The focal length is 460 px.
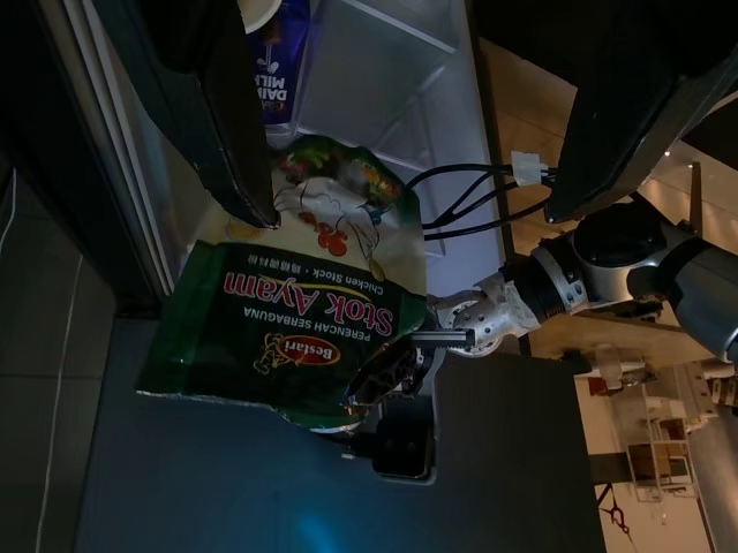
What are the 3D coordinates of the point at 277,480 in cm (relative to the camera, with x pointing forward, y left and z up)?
(41.1, 8.3, -17.8)

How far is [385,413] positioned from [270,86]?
32.4 cm

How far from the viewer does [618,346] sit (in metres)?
1.260

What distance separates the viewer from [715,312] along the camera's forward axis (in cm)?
32.8

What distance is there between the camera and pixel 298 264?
0.854 ft

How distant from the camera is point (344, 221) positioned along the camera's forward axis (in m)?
0.288

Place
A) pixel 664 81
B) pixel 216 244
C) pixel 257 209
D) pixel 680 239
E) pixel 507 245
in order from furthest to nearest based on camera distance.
pixel 507 245
pixel 680 239
pixel 216 244
pixel 257 209
pixel 664 81

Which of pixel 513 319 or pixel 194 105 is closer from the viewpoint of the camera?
pixel 194 105

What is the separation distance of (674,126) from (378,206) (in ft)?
0.784

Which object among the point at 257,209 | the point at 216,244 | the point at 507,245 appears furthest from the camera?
the point at 507,245

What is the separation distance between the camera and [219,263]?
24.6cm

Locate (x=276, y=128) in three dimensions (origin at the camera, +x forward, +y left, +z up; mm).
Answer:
(475, 97, 163)

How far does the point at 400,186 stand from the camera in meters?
0.322

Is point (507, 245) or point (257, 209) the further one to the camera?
point (507, 245)

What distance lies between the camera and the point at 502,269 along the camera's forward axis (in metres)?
0.440

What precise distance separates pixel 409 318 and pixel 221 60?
0.774 ft

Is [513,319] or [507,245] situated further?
[507,245]

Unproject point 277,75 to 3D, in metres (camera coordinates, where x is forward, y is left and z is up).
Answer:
(0.426, 0.086, 0.197)

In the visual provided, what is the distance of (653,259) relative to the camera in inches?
14.61

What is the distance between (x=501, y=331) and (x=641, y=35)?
370 mm

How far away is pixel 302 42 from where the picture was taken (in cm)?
40.2

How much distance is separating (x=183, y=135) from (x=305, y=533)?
40.9 cm

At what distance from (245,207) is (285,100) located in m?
0.394
